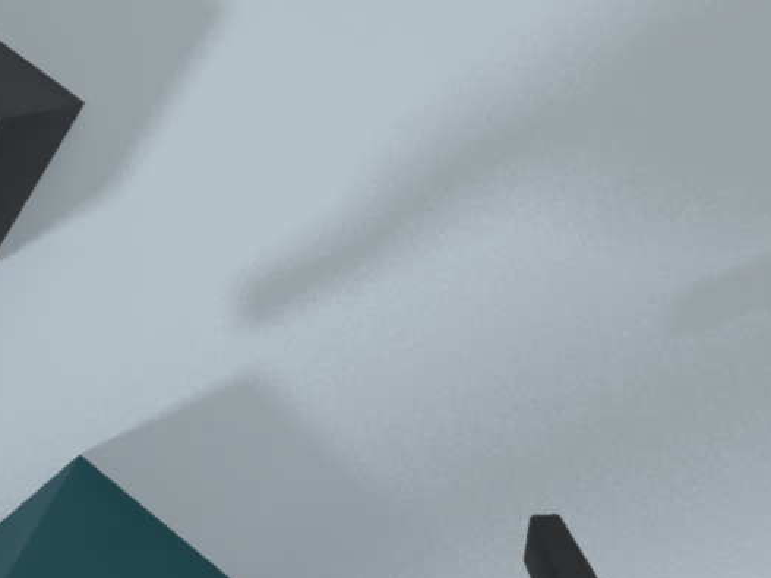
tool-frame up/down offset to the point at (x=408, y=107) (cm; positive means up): 6.0
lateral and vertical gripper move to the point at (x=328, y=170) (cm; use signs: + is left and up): (-1.2, 4.9)
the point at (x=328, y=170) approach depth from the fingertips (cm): 5.1
